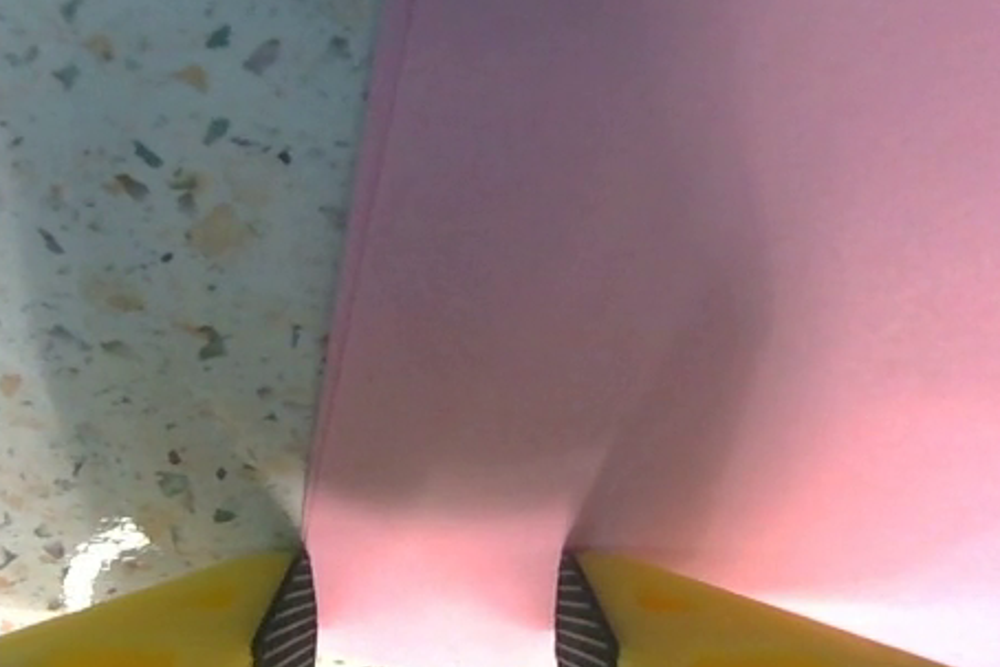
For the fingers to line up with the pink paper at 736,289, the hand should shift 0.026 m to the right.
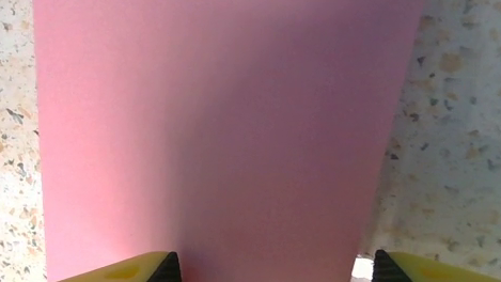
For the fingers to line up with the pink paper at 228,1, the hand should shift 0.012 m to the left.
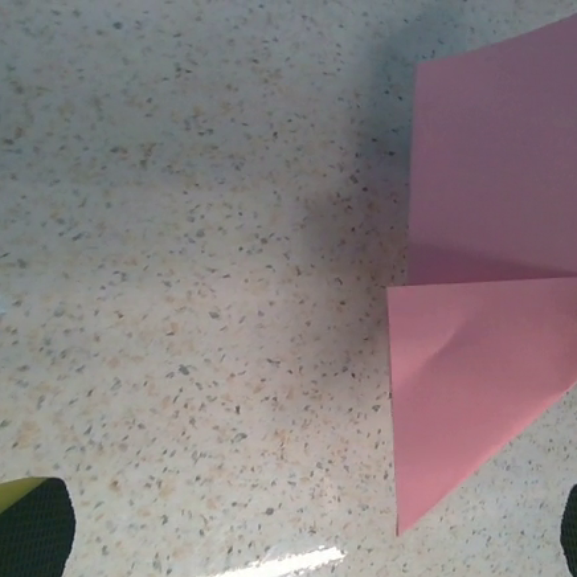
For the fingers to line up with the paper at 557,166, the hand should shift 0.084 m to the right.
